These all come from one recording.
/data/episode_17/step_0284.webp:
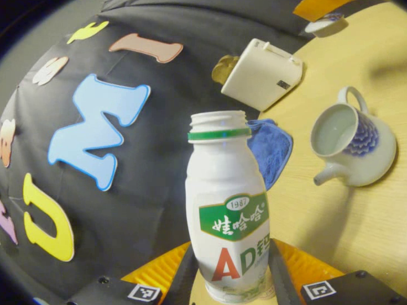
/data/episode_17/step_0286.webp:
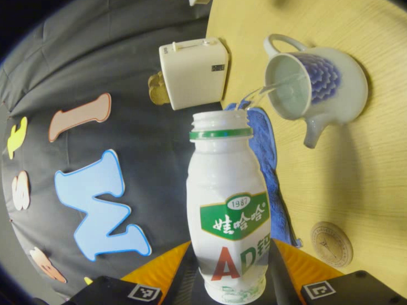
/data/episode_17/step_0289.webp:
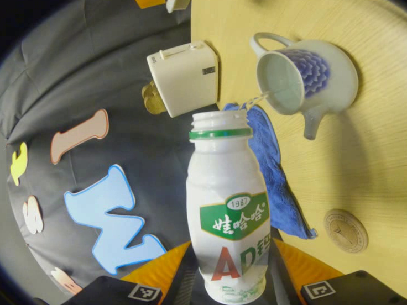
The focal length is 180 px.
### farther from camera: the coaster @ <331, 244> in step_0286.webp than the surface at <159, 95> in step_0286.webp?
no

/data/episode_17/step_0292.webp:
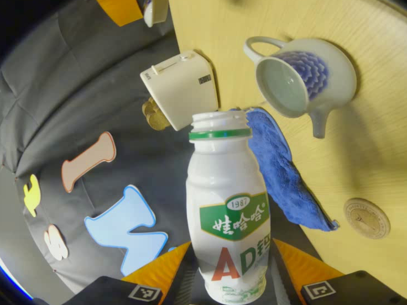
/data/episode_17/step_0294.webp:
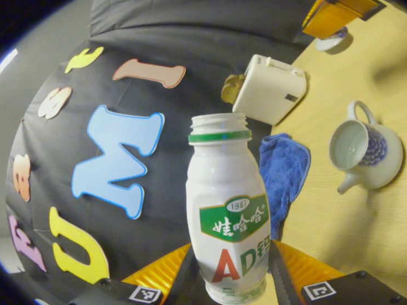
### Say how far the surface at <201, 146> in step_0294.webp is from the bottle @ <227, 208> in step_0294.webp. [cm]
4.1

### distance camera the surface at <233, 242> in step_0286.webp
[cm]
8.5

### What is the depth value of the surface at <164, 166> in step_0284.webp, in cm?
47.6

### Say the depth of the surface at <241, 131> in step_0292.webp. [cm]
9.1

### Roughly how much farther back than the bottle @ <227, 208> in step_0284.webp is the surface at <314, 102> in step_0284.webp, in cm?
23.2

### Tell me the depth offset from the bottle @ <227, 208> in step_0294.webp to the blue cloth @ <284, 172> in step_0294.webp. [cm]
29.5

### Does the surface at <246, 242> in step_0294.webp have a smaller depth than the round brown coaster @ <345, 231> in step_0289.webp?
yes

